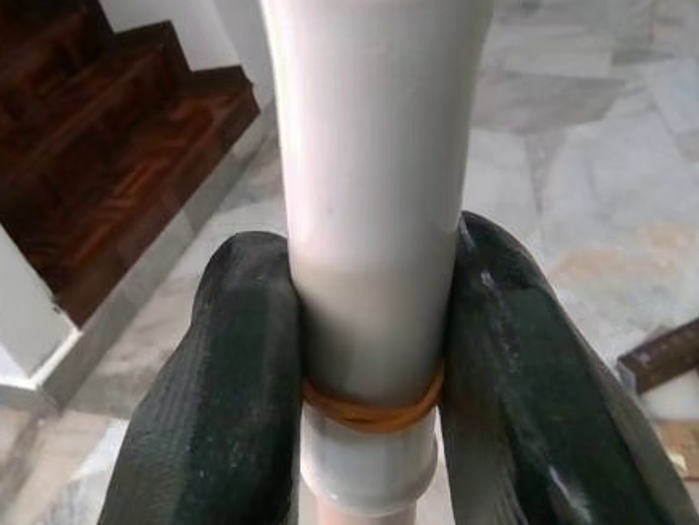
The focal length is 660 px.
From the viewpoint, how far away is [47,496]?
1171 mm

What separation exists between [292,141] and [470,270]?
0.030 meters

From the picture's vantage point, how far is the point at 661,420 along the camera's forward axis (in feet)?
3.101

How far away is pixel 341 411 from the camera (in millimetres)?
87

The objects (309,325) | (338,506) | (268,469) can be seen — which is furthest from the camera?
(338,506)

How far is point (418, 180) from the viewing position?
68 millimetres

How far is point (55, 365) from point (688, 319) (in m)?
1.166

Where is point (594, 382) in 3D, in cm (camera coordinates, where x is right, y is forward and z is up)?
(2.5, 6.8, -1.2)

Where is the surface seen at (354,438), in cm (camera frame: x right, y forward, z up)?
(0.1, 9.2, -2.4)

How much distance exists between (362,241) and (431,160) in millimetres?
12

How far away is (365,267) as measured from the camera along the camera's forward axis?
74mm

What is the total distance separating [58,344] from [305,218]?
1.405m

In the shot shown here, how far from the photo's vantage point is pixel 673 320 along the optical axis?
1066 mm

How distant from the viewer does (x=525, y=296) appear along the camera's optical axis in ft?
0.259

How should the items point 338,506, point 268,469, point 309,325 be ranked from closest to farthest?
point 268,469 → point 309,325 → point 338,506

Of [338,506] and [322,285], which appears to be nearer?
[322,285]

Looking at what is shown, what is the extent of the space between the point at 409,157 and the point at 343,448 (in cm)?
4.6

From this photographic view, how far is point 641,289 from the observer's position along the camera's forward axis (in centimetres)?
112.9

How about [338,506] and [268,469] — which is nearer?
[268,469]

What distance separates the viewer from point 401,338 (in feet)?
0.264

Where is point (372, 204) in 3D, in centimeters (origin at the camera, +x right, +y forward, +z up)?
(0.2, 6.9, 0.6)

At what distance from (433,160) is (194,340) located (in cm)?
3.2

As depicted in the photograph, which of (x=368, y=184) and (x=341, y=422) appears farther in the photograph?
(x=341, y=422)
